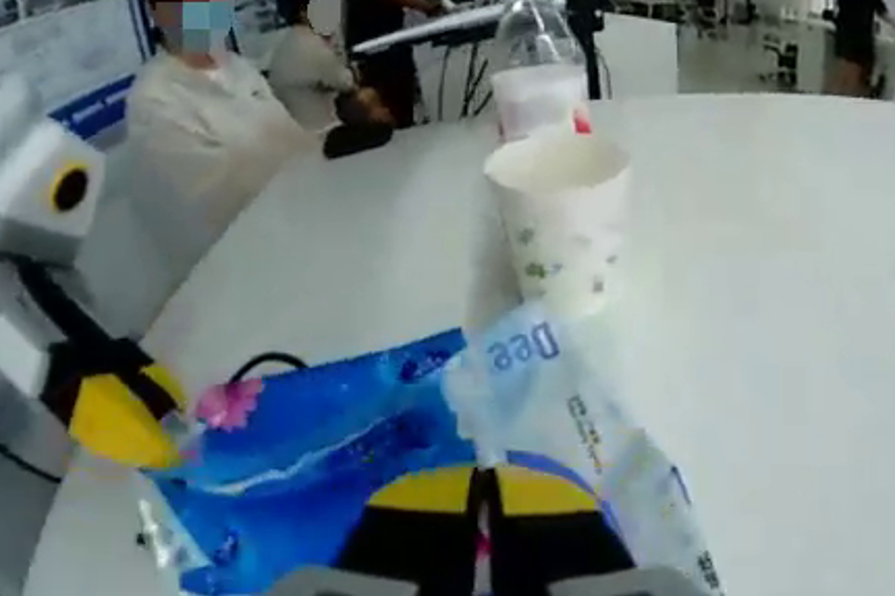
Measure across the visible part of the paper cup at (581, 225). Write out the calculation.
Actual size ≈ 5.6 cm
Opposite edges: (505, 225), (624, 225)
Size in pixels = 624 − 505 = 119 px
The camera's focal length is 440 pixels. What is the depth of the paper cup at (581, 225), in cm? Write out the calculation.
Distance from the camera = focal length × actual size ÷ size in pixels = 440 × 5.6 ÷ 119 = 20.7 cm
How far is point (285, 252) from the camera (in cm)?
35.4
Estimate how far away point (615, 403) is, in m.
0.17
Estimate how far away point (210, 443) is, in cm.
14.8
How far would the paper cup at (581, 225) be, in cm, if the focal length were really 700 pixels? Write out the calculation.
Distance from the camera = focal length × actual size ÷ size in pixels = 700 × 5.6 ÷ 119 = 32.9 cm
